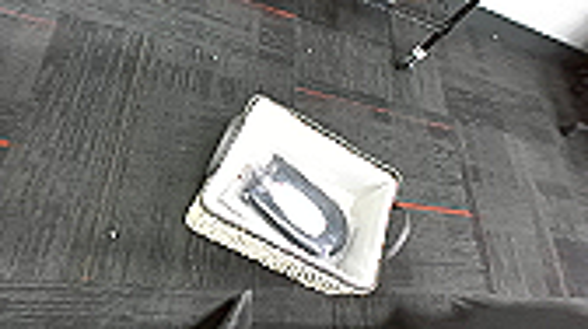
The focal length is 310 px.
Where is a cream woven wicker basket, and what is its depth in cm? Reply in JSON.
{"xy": [260, 257], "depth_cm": 67.5}
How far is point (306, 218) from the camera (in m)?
0.730
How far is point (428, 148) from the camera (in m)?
1.074
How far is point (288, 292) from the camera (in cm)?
72.0
